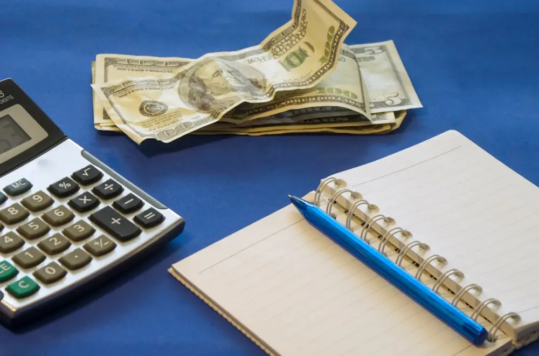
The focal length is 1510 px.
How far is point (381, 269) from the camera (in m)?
0.86
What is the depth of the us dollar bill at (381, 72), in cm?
106.4
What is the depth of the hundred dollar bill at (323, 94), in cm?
100.7
